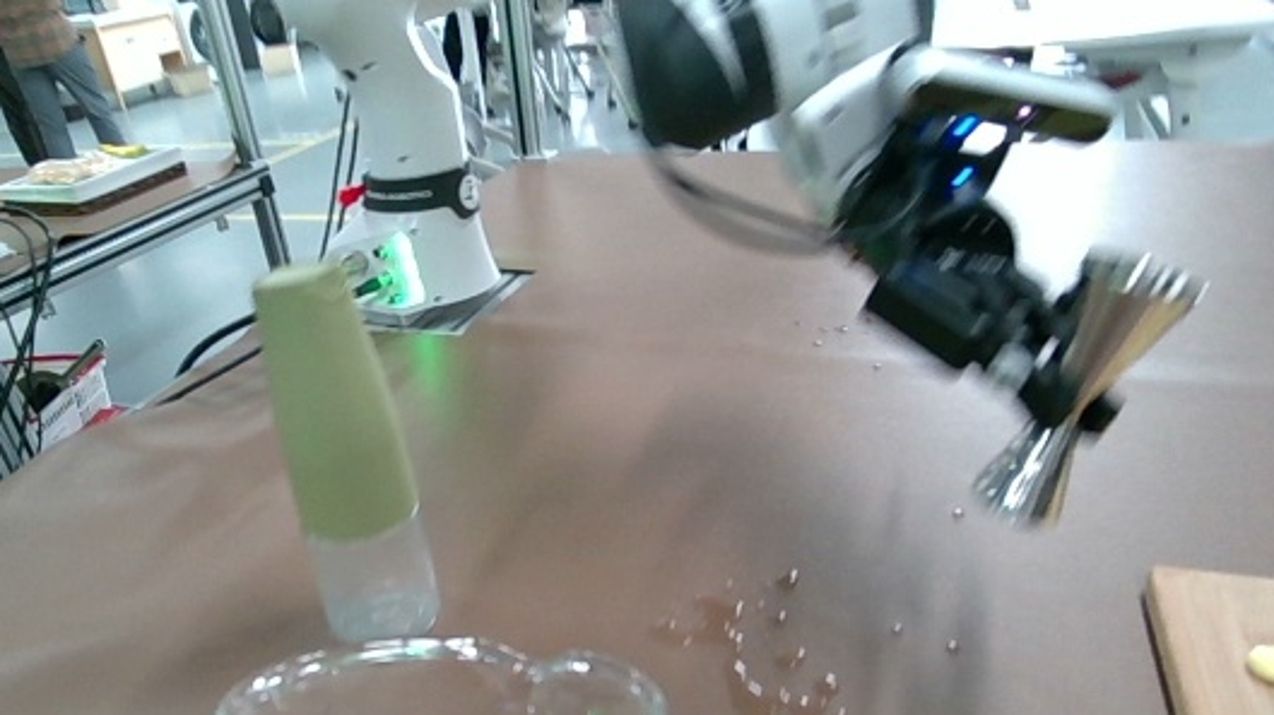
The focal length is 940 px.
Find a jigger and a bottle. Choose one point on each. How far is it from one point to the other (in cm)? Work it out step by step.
Jigger: pixel (1113, 328), depth ≈ 40.2 cm
Bottle: pixel (350, 456), depth ≈ 50.9 cm
Offset across the image ≈ 35.7 cm
Depth offset = 50.9 - 40.2 = 10.7 cm
Distance = √(offset across the image² + depth offset²) = √(35.7² + 10.7²) = 37.3 cm
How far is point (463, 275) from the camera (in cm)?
104.2
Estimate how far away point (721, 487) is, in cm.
68.9
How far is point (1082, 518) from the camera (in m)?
0.610
